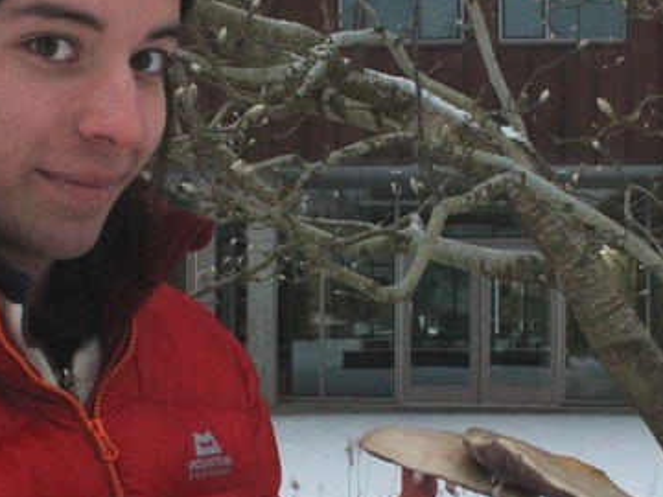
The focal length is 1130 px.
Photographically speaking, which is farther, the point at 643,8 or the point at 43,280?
the point at 643,8

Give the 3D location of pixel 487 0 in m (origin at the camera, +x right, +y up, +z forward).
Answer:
(1.88, 3.01, 14.19)

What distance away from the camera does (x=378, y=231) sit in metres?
3.67

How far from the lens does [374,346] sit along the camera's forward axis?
652 inches

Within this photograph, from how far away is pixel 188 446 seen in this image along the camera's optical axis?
145 cm

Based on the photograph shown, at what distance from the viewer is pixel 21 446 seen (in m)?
1.22

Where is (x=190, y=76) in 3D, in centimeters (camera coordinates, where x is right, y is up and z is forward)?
(-51, 62, 408)

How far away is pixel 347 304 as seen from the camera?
54.6 ft

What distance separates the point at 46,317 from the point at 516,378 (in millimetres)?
15436

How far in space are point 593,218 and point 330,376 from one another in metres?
13.4

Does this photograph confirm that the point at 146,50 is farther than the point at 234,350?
No

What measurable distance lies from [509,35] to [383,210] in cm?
281

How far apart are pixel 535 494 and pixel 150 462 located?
0.48 meters

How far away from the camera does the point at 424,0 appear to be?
45.9 feet

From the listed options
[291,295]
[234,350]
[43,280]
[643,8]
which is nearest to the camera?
[43,280]

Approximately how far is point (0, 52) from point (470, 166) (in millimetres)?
2356

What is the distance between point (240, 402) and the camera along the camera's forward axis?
1.64 meters

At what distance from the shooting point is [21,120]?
47.5 inches

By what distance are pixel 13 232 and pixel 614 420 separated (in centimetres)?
1477

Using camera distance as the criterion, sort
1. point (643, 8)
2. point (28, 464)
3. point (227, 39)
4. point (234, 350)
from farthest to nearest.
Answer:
point (643, 8) → point (227, 39) → point (234, 350) → point (28, 464)

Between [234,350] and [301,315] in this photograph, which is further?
[301,315]

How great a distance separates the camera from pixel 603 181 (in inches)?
625

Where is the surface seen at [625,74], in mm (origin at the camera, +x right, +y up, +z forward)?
(3656, 2170, 14697)
